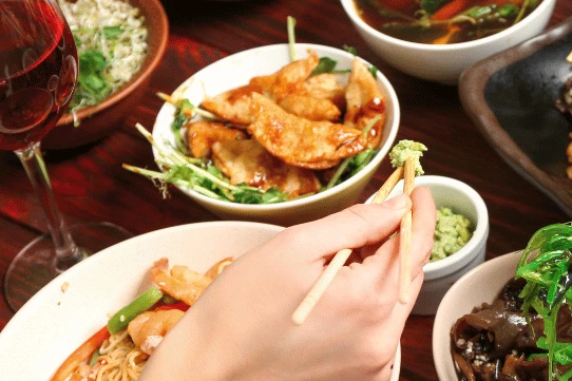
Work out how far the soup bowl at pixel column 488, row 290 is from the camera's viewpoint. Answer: 63.7 cm
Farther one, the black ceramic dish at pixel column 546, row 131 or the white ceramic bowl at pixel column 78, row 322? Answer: the black ceramic dish
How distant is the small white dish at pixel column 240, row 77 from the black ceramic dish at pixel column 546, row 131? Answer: 18.7 cm
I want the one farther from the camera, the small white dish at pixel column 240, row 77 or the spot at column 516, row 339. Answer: the small white dish at pixel column 240, row 77
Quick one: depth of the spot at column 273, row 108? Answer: 71.4 cm
